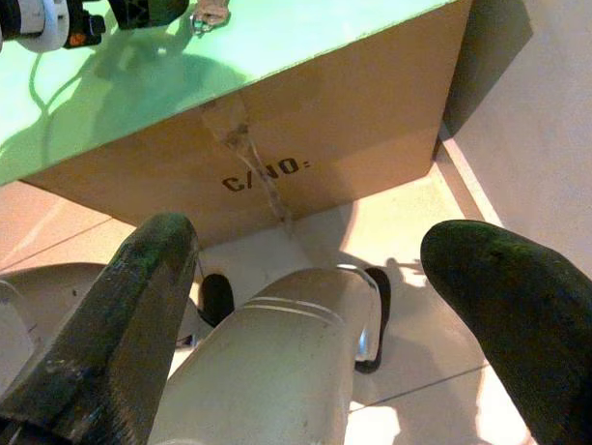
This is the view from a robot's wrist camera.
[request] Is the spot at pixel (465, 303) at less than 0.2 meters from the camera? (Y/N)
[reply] Y.
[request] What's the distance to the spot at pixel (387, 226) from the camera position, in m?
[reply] 0.772 meters or so.
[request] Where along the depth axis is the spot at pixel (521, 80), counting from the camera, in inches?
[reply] Its depth is about 17.0 inches.
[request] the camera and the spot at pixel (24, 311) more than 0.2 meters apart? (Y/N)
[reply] Y.
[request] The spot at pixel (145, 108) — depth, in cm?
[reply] It's 32.2 centimeters away.
